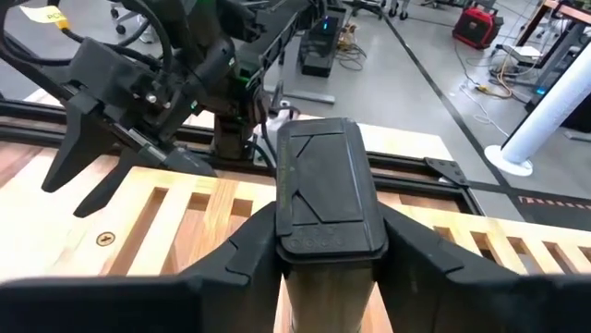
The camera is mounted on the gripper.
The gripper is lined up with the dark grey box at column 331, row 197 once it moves 0.0cm to the right and 1.6cm up.
